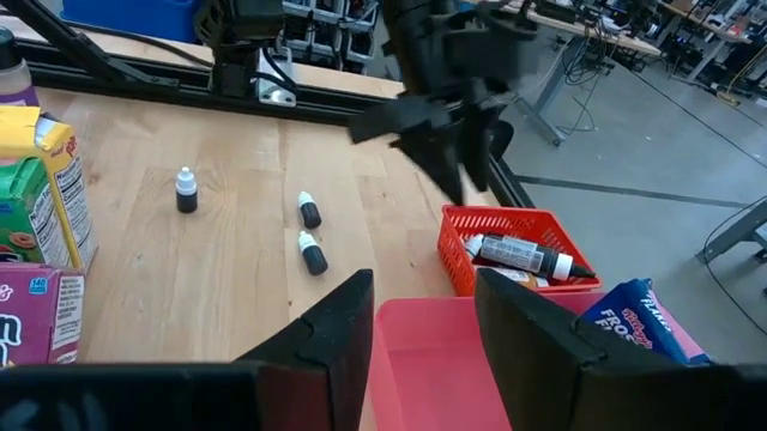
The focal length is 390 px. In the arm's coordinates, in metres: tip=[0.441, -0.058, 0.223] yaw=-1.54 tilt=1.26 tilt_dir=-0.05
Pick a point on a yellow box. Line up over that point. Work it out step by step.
Yellow box: at (36, 137)
Spot straight below the gripper: below the picture
Error right in the picture ~ -0.207 m
Error up in the picture ~ 0.135 m
Picture right, in the arm's axes = (cos(yaw), sin(yaw)) = (cos(-1.54), sin(-1.54)) = (0.031, -1.000)
Picture up, in the arm's axes = (-sin(yaw), cos(yaw)) = (1.000, 0.031)
Move = error right * picture right + error up * picture up = -0.207 * (0.031, -1.000) + 0.135 * (1.000, 0.031) = (0.129, 0.211) m
Target = tip + move = (0.441, -0.058) + (0.129, 0.211) = (0.570, 0.153) m
Length of the move = sqrt(0.129**2 + 0.211**2) = 0.247 m
Lined up already (within 0.02 m)? 0.247 >= 0.02, so no
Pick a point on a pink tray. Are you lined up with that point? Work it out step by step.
Pink tray: at (433, 384)
Spot straight below the gripper: below the picture
Error right in the picture ~ 0.089 m
Error up in the picture ~ 0.090 m
Picture right, in the arm's axes = (cos(yaw), sin(yaw)) = (cos(-1.54), sin(-1.54)) = (0.031, -1.000)
Picture up, in the arm's axes = (-sin(yaw), cos(yaw)) = (1.000, 0.031)
Move = error right * picture right + error up * picture up = 0.089 * (0.031, -1.000) + 0.090 * (1.000, 0.031) = (0.093, -0.086) m
Target = tip + move = (0.441, -0.058) + (0.093, -0.086) = (0.534, -0.144) m
Length of the move = sqrt(0.093**2 + (-0.086)**2) = 0.127 m
Lined up (within 0.02 m)? 0.127 >= 0.02, so no
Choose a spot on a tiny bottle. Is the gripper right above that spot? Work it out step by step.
Tiny bottle: at (313, 255)
Spot straight below the gripper: below the picture
Error right in the picture ~ -0.031 m
Error up in the picture ~ 0.189 m
Picture right, in the arm's axes = (cos(yaw), sin(yaw)) = (cos(-1.54), sin(-1.54)) = (0.031, -1.000)
Picture up, in the arm's axes = (-sin(yaw), cos(yaw)) = (1.000, 0.031)
Move = error right * picture right + error up * picture up = -0.031 * (0.031, -1.000) + 0.189 * (1.000, 0.031) = (0.188, 0.037) m
Target = tip + move = (0.441, -0.058) + (0.188, 0.037) = (0.629, -0.021) m
Length of the move = sqrt(0.188**2 + 0.037**2) = 0.192 m
Lined up (within 0.02 m)? 0.192 >= 0.02, so no
